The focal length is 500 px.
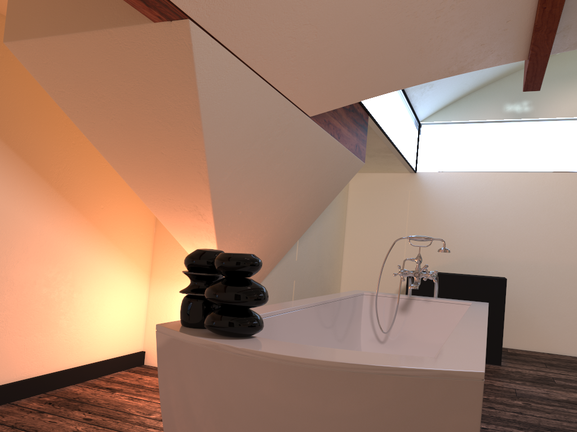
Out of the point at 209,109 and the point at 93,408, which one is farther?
the point at 93,408

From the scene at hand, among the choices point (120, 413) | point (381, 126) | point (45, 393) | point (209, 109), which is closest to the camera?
point (209, 109)

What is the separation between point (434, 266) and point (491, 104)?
1947mm

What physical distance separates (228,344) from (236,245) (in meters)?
1.92

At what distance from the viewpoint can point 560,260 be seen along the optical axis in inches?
207

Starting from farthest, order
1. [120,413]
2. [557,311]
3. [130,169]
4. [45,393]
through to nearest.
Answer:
[557,311]
[45,393]
[120,413]
[130,169]

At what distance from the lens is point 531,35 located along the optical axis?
260 centimetres

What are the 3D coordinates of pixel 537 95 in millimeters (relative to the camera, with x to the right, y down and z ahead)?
(2733, -1541, 5486)

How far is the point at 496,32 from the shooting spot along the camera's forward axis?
7.98 feet

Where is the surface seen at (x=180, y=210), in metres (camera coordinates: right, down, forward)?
(-0.56, -0.13, 2.56)

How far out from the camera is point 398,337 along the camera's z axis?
9.61 feet

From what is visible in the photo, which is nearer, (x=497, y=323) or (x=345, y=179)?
(x=345, y=179)

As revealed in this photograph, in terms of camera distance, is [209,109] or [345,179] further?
[345,179]

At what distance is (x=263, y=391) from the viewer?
3.50 feet

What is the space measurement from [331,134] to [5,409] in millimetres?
2216

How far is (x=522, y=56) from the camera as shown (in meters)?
2.82

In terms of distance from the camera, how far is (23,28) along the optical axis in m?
1.79

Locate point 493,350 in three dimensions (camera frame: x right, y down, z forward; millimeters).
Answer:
(1820, 1021, 4436)

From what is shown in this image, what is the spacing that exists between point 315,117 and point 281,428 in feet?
6.13

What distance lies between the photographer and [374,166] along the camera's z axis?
5643 mm

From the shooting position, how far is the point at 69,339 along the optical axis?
2915mm

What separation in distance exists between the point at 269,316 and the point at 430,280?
10.7 ft

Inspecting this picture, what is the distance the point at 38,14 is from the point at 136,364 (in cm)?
239
